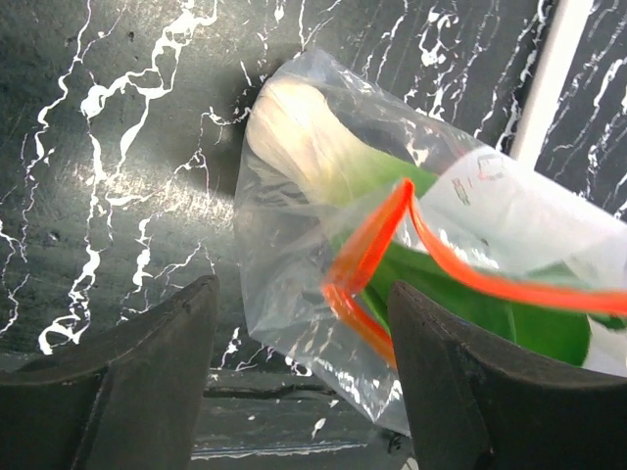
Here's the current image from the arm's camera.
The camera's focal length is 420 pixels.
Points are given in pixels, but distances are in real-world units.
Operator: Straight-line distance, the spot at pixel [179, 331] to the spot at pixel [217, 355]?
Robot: 27.8 cm
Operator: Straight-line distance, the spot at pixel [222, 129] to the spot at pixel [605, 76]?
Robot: 42.5 cm
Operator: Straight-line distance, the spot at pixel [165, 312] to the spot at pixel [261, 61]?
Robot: 22.8 cm
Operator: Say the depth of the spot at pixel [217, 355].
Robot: 36.8 cm
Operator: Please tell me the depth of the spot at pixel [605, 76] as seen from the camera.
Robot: 45.9 cm
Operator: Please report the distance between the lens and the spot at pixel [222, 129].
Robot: 29.5 cm
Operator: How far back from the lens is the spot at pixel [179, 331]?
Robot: 10.7 cm
